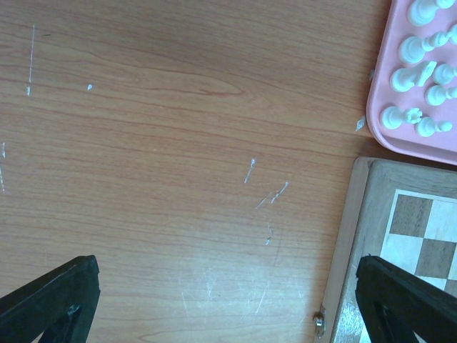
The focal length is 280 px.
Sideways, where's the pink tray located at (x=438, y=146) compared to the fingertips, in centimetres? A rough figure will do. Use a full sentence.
The sideways correction needed to align the end effector with the pink tray located at (x=438, y=146) is 18 centimetres to the right.

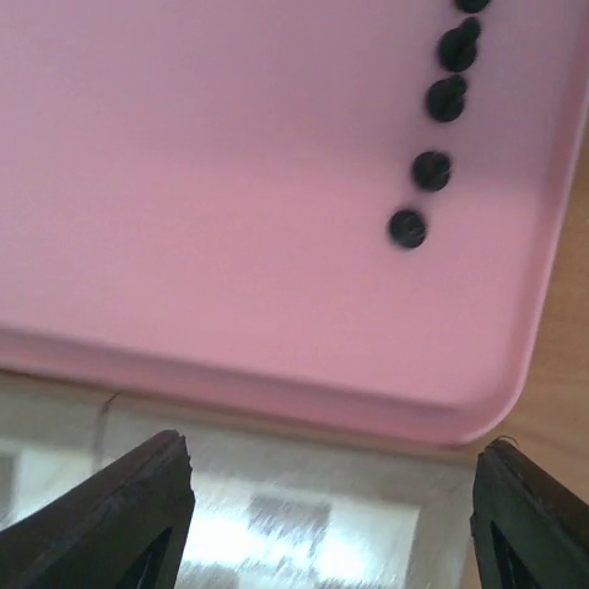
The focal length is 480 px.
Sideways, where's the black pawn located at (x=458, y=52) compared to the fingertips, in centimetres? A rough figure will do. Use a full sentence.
The sideways correction needed to align the end effector with the black pawn located at (x=458, y=52) is 4 centimetres to the right.

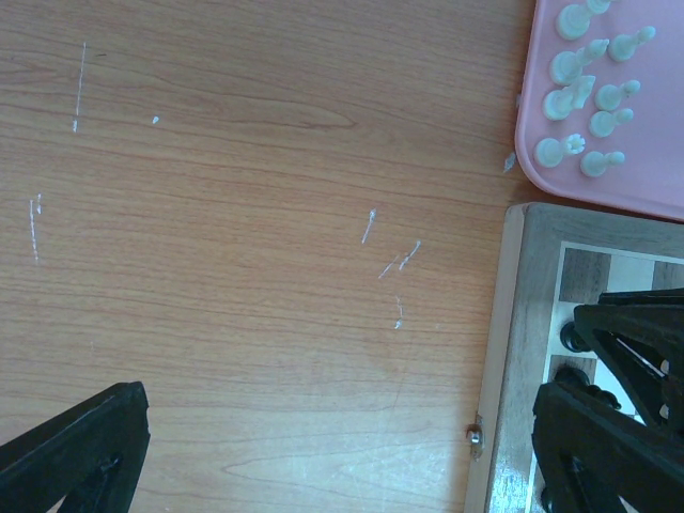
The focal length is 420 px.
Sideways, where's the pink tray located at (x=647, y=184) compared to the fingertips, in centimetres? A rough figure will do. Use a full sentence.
The sideways correction needed to align the end effector with the pink tray located at (x=647, y=184) is 20 centimetres to the right.

